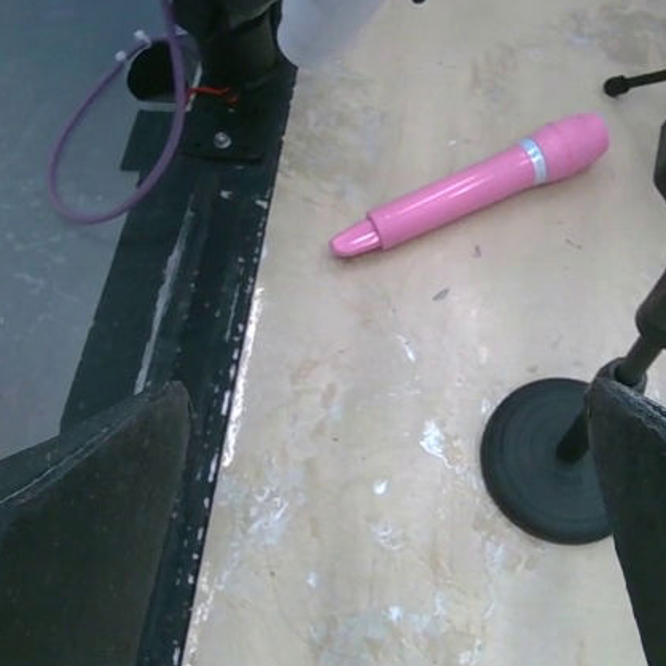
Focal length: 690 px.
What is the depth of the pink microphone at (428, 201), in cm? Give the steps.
Real size ≈ 23.0 cm
Edge pixels: (331, 240), (605, 132)
Apparent size = √((605 − 331)² + (240 − 132)²) = 295 px
Depth = focal length × real size / apparent size = 690 × 23.0 / 295 = 53.8 cm
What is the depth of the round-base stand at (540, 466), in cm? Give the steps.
Real size ≈ 10.2 cm
Edge pixels: (527, 385), (553, 542)
Apparent size = √((553 − 527)² + (542 − 385)²) = 159 px
Depth = focal length × real size / apparent size = 690 × 10.2 / 159 = 44.3 cm
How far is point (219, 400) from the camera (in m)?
0.481
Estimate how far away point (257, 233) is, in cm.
54.4
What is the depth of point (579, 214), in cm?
55.3
